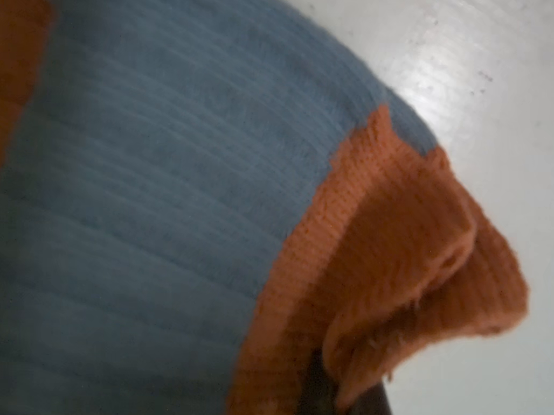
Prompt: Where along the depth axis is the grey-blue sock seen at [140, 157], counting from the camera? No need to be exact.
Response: Roughly 8 cm from the viewpoint.

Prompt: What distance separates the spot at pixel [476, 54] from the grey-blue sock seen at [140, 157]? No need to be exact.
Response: Estimated: 8 cm.

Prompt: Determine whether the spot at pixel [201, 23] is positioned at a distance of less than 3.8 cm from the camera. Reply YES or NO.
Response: NO

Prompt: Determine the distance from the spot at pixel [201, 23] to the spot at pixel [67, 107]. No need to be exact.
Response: 3 cm

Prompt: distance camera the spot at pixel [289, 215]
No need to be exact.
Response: That's 8 cm.

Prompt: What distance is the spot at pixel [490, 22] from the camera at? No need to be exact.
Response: The spot at pixel [490, 22] sits about 8 cm away.

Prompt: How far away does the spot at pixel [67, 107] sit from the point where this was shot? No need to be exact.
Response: I'd estimate 7 cm.

